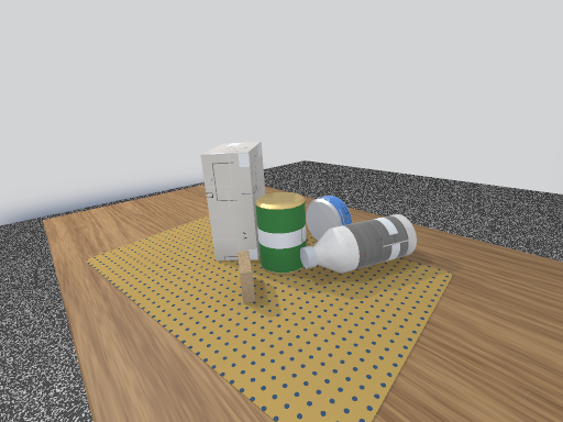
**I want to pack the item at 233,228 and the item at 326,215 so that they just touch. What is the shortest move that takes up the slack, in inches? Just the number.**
3.2

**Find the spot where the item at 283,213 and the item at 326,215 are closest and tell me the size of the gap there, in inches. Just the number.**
2.2

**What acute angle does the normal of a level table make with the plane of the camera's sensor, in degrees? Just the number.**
19

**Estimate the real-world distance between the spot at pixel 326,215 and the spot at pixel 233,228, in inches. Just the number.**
6.2

